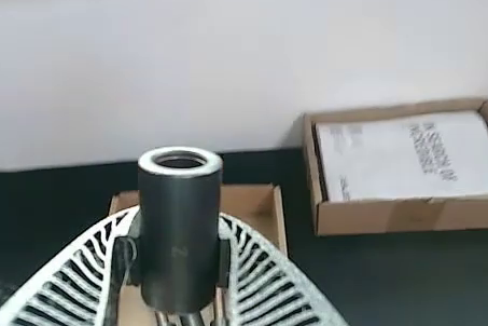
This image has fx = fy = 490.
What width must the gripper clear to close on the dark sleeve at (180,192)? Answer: Around 1.9cm.
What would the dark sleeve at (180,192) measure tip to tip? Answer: Around 4.1cm.
